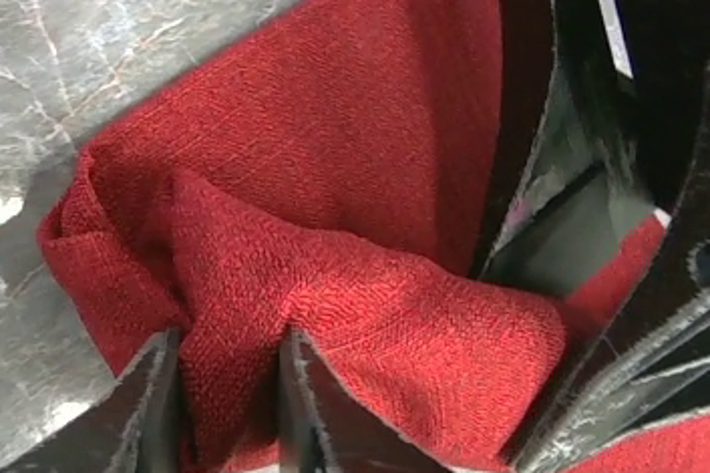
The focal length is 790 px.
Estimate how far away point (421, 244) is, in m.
0.222
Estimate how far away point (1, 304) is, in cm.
16.2
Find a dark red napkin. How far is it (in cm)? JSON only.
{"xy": [300, 184], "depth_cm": 19.9}
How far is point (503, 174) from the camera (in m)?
0.201
